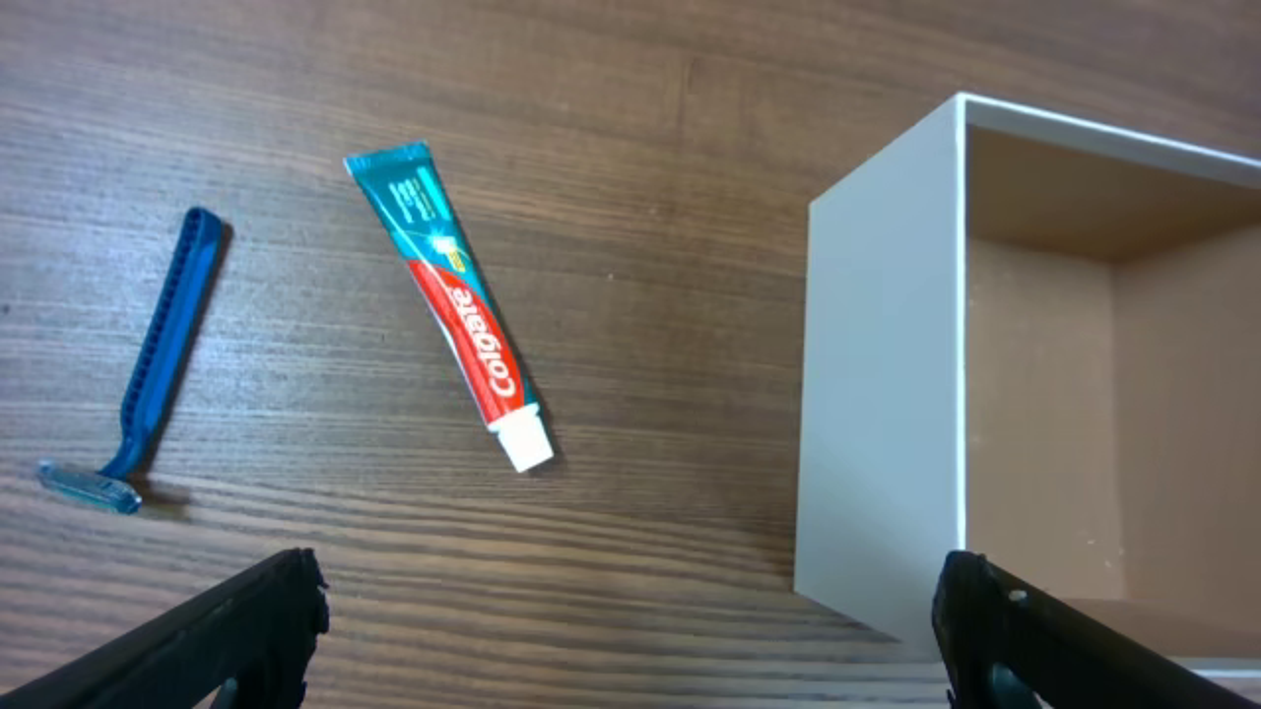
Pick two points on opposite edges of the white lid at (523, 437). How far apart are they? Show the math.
True size ~ 2.3 cm
Endpoints: (511, 414), (538, 464)
Size in the image = sqrt((538 - 511)**2 + (464 - 414)**2) = 57 px
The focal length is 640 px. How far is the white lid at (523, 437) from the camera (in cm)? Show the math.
Distance = focal length * true size / size in the image = 640 * 2.3 / 57 = 25.8 cm
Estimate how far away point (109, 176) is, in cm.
24.7
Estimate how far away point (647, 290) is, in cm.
29.0
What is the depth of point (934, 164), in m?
0.224
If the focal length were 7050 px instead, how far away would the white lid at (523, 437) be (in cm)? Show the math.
Distance = focal length * true size / size in the image = 7050 * 2.3 / 57 = 284.5 cm
